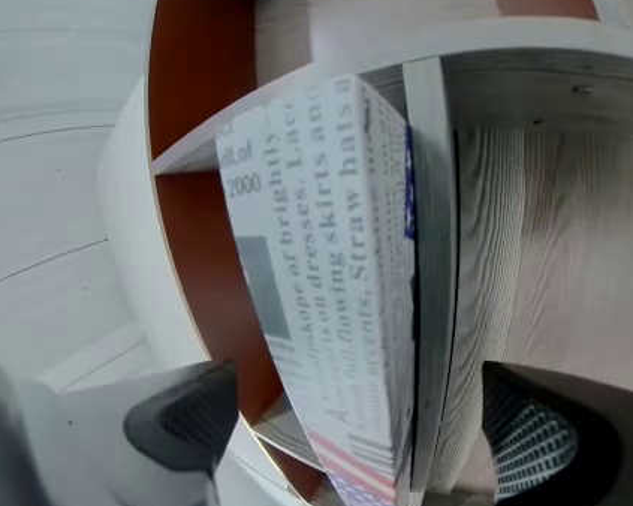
In this image, which is closer: the spot at pixel column 217, row 294 or the spot at pixel column 166, row 303?
The spot at pixel column 217, row 294 is nearer.
In this image, which is closer: the spot at pixel column 457, row 448 or the spot at pixel column 512, row 333?
The spot at pixel column 512, row 333 is nearer.
In this image, which is closer: the spot at pixel column 183, row 198 or the spot at pixel column 291, row 421?
The spot at pixel column 183, row 198 is nearer.
Please report the distance between the lens and the spot at pixel column 201, row 111. Give it in inches.
7.9 inches, roughly.
Calculate the distance from the spot at pixel column 217, row 294 to the spot at pixel column 512, row 333. Give it in inches.
My estimate is 11.9 inches.
